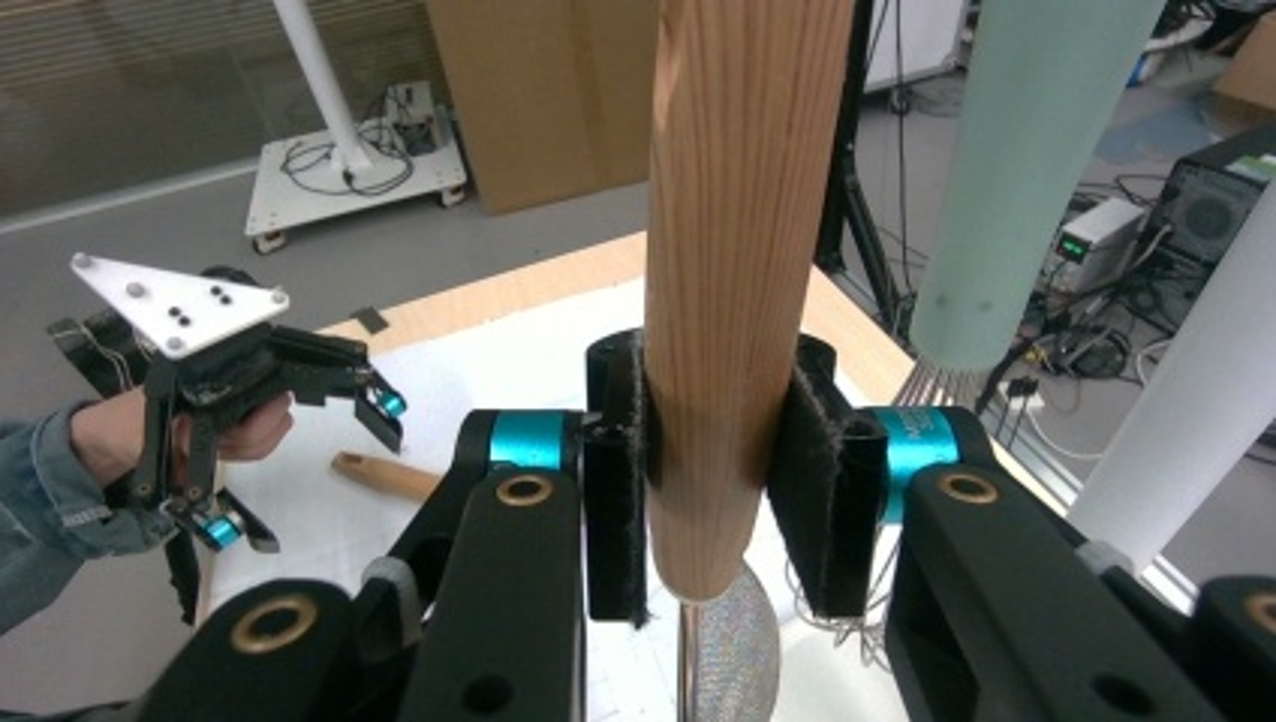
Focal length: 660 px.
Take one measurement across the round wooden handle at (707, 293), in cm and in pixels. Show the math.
Actual span ≈ 2.0 cm
Edges: (647, 286), (802, 304)
Span in pixels = sqrt((802 - 647)^2 + (304 - 286)^2) = 156 px
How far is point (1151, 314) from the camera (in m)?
1.42
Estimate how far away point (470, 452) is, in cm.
8.1
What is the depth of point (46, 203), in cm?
226.6
